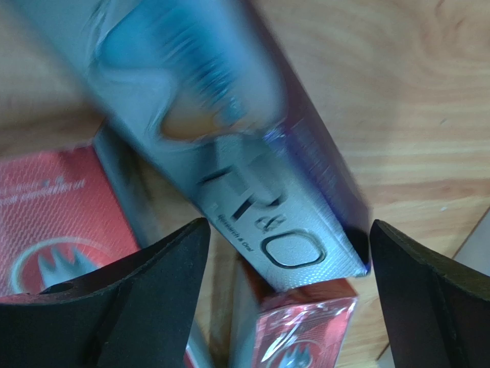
1. lateral delta fingertips to the red toothpaste near column 304, row 329
I need it in millimetres. Answer in JSON. Positive means left.
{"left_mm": -8}
2. Sideways adjustment for the purple toothpaste near column 266, row 177, in millimetres? Answer in JSON. Count left as positive.
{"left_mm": 8}
